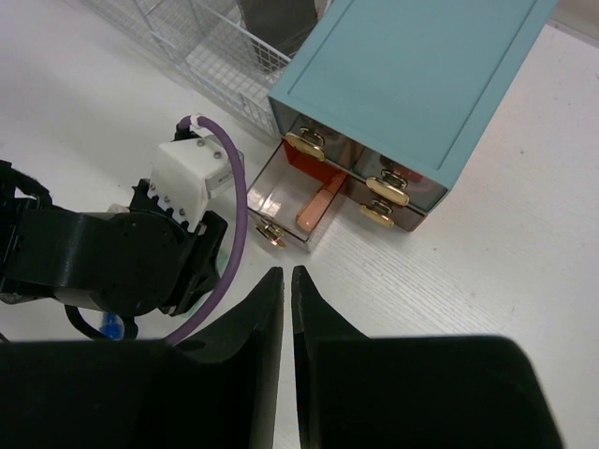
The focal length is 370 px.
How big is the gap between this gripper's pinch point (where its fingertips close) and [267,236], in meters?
0.24

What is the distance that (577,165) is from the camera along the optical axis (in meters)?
0.41

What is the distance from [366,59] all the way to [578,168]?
29.1 cm

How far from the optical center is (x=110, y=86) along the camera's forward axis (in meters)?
0.49

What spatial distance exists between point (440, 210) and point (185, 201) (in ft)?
0.90

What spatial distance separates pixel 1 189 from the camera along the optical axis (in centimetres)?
20.5

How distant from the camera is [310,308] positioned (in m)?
0.10

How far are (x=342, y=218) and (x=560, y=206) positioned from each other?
24.0cm

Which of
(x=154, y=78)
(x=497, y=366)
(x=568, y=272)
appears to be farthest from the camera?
(x=154, y=78)

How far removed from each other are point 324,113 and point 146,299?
188 mm

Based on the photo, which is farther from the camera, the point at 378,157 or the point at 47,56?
the point at 47,56

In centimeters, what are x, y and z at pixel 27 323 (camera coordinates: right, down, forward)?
(-31.6, 11.1, 42.1)

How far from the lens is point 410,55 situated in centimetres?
29.7

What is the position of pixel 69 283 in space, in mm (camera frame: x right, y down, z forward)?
(-123, 30, 195)

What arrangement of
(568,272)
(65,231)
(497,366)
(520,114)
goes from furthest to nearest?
(520,114) → (568,272) → (65,231) → (497,366)

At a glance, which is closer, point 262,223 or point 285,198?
point 262,223

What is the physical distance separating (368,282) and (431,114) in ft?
0.62

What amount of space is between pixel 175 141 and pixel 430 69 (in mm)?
208

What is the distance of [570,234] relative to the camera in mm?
394

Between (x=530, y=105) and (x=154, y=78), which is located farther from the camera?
(x=154, y=78)

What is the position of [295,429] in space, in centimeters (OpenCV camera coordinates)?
(-0.6, 20.4, 37.0)

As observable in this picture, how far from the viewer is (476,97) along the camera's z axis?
0.28 m

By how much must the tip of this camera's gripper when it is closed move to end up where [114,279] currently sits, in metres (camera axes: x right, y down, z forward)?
(-0.105, 0.011, 0.067)

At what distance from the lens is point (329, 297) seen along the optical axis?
0.11 metres

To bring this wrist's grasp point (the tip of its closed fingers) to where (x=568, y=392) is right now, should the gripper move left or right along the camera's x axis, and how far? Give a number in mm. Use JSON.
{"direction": "right", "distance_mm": 27}

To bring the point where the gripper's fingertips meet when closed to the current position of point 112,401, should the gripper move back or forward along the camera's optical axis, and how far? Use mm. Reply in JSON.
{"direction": "back", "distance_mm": 112}

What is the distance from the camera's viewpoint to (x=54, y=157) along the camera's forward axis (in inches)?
18.55
